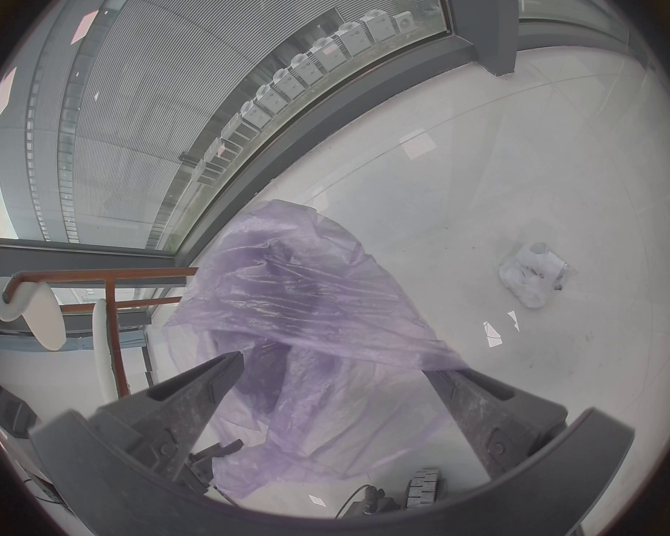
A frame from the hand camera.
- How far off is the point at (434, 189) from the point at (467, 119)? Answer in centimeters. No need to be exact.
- Approx. 18 cm
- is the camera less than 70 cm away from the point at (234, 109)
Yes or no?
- Yes
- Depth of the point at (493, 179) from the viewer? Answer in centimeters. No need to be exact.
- Approx. 25 cm
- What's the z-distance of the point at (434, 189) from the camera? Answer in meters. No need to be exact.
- Approx. 0.30 m
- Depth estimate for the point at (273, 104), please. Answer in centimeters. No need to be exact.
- Approx. 35 cm
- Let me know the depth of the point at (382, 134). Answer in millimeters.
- Approx. 350 mm
